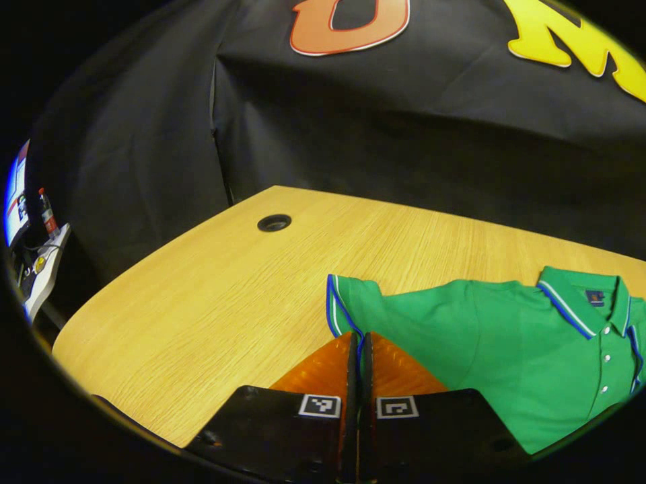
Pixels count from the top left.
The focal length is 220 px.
Estimate how far the spot at pixel column 416, row 219 lies from the counter seen at column 204, row 296 in the physical scene. 11.9 inches
what is distance of the counter seen at column 204, row 296 to the camera 8.3 inches
Where along the depth axis is the spot at pixel column 416, row 219, counting from the camera? 11.6 inches
Which one is deeper in the image, the spot at pixel column 489, row 356 or the spot at pixel column 546, row 197? the spot at pixel column 546, row 197
